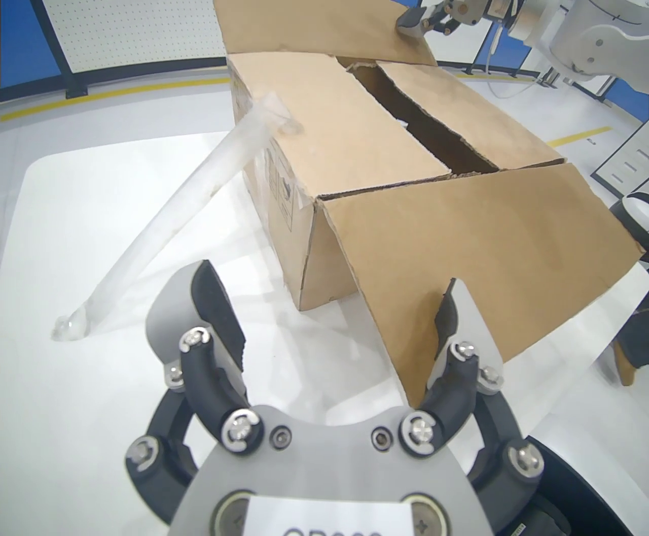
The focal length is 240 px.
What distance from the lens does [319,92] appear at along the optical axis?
0.216 meters

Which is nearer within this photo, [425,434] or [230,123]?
[425,434]

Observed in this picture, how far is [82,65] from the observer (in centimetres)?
142.2

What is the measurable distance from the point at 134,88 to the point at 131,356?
227.0 cm

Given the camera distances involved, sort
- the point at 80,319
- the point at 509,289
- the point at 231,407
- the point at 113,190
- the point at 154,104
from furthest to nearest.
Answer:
1. the point at 154,104
2. the point at 113,190
3. the point at 80,319
4. the point at 509,289
5. the point at 231,407

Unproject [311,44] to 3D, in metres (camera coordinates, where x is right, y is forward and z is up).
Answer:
(-0.022, 0.277, 0.268)

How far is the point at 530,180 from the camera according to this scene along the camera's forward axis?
20.3 centimetres

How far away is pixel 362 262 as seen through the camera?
133mm

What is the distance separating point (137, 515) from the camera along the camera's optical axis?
0.532 ft

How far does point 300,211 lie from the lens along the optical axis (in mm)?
165

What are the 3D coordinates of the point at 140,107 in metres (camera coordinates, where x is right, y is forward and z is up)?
(-1.225, 1.478, 1.039)

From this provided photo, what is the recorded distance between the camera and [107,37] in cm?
137.1

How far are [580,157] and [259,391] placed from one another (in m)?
3.357

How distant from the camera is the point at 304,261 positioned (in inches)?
7.45

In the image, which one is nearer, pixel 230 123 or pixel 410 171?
pixel 410 171

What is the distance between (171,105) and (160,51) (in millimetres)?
451

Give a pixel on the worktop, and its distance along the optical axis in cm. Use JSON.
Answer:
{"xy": [101, 213], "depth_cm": 30.3}

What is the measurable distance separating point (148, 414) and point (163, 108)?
6.481 ft
